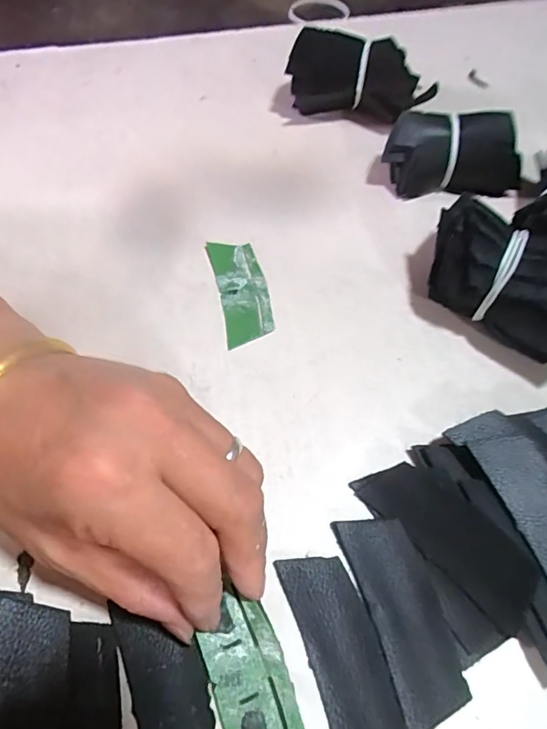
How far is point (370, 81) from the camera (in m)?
0.32
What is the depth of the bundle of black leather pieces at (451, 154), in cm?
30.1
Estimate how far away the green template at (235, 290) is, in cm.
27.5
